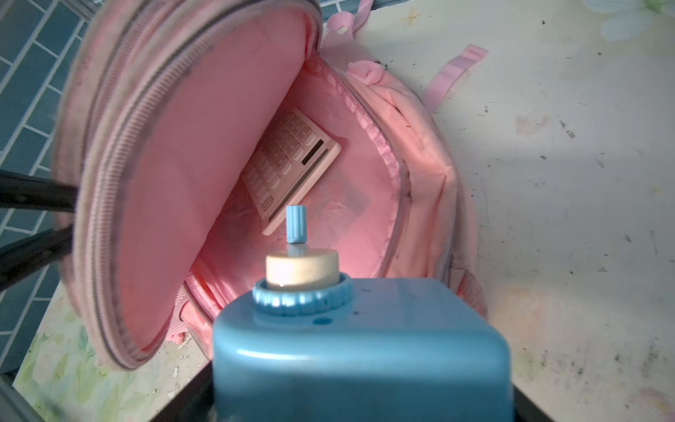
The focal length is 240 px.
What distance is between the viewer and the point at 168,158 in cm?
13.3

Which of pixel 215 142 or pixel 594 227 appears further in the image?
pixel 594 227

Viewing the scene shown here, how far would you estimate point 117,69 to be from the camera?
0.352 feet

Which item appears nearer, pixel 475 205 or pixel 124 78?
pixel 124 78

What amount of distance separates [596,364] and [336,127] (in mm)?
301

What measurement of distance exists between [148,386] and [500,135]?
54.6cm

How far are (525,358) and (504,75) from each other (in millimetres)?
282

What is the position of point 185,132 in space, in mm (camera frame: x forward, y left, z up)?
(138, 92, 48)

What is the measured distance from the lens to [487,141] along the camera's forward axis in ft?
0.866

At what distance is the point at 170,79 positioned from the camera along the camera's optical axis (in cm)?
11.5

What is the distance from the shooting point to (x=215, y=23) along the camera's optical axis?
0.119m

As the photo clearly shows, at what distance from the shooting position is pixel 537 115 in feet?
0.831

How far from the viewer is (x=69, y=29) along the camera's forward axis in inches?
20.62

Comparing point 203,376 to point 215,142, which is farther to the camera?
point 215,142

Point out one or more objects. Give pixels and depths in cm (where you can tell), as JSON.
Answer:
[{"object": "blue sharpener", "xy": [361, 347]}, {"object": "pink calculator", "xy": [292, 164], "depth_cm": 27.6}]

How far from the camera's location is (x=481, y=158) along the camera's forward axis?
26.1 cm

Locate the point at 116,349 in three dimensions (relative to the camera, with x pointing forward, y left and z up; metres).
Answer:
(0.138, 0.133, -0.070)

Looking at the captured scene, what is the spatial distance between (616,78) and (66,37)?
95.4 cm
